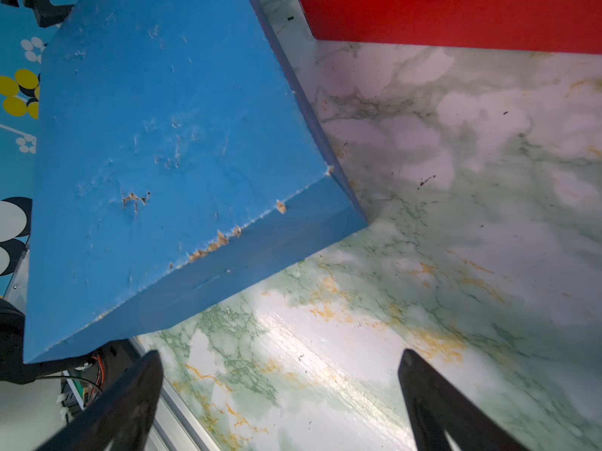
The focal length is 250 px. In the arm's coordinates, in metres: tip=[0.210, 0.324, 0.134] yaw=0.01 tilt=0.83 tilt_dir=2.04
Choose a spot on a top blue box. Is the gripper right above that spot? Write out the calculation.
Top blue box: at (193, 188)
Going straight down, the gripper lands at: (343, 326)
Gap right in the picture ≈ -0.047 m
Gap up in the picture ≈ 0.073 m
Picture right, in the arm's axes = (cos(yaw), sin(yaw)) = (cos(0.01), sin(0.01)) = (1.000, 0.010)
Picture up, in the arm's axes = (-sin(yaw), cos(yaw)) = (-0.010, 1.000)
Move = gap right · picture right + gap up · picture up = -0.047 · (1.000, 0.010) + 0.073 · (-0.010, 1.000) = (-0.048, 0.073) m
New position = tip + move = (0.210, 0.324) + (-0.048, 0.073) = (0.162, 0.397) m
Distance to move = √((-0.048)² + 0.073²) = 0.087 m
Lined up (within 0.02 m)? 0.087 ≥ 0.02, so no
